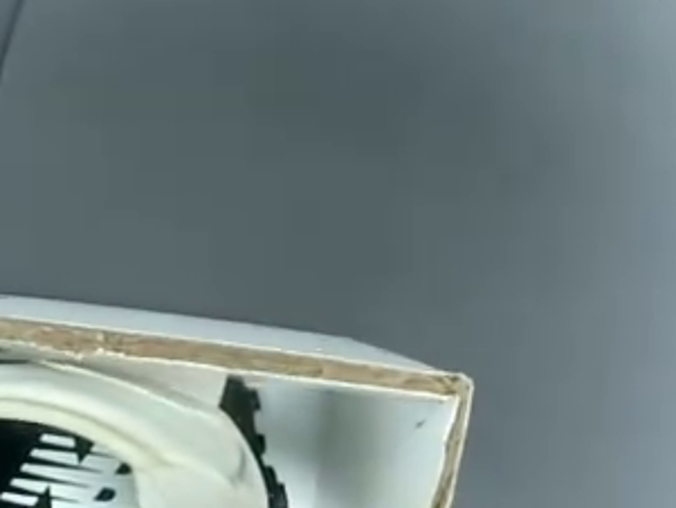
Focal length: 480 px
### What's the range from the camera to point [230, 48]? Answer in mm. Digits only.
204

### How far back from the lens is point [122, 331]? Answer in mm. Digits only.
89

### Verify: point [106, 196] has smaller depth from the camera than point [79, 331]. Yes or no?
no

